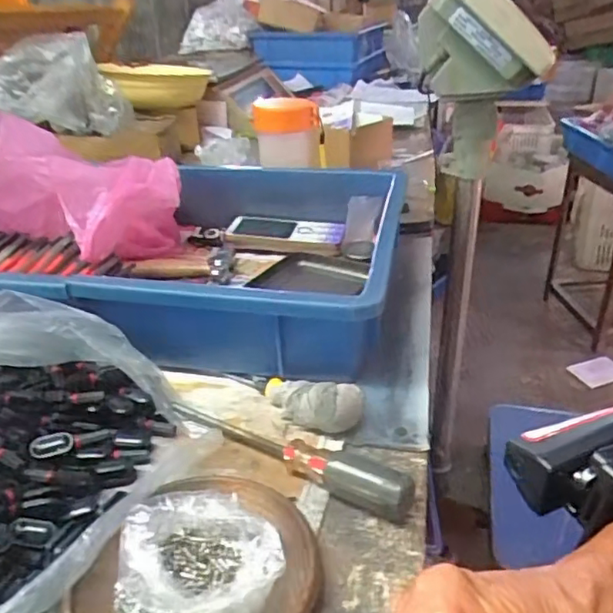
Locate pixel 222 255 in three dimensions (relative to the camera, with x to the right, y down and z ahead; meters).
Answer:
(-0.080, -0.049, 0.584)

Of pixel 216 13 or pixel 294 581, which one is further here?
pixel 216 13

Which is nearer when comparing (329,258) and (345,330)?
(345,330)

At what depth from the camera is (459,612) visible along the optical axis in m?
0.193

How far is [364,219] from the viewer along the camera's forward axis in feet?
1.919

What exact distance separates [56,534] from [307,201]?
419 mm

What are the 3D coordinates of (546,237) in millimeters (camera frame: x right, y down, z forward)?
(951, -273, 2353)

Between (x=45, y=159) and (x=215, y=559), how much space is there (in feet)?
1.114

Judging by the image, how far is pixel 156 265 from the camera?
0.577 meters

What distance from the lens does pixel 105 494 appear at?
34.9 centimetres

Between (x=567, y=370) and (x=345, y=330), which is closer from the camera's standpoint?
(x=345, y=330)

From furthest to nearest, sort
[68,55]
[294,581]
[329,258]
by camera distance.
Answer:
[68,55], [329,258], [294,581]

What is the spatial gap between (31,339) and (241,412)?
142mm

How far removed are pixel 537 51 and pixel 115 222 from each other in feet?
1.586

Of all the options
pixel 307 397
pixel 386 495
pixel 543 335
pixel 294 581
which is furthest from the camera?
pixel 543 335

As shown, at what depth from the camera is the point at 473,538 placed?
106.7 centimetres

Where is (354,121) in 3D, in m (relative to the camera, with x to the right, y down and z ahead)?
(0.075, -0.289, 0.932)

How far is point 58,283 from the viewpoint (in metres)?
0.423

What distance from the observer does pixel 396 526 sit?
1.084 feet

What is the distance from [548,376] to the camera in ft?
4.958

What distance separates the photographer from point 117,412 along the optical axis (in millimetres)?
386

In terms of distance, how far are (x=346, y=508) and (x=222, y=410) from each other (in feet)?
0.400

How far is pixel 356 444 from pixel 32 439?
0.199 meters
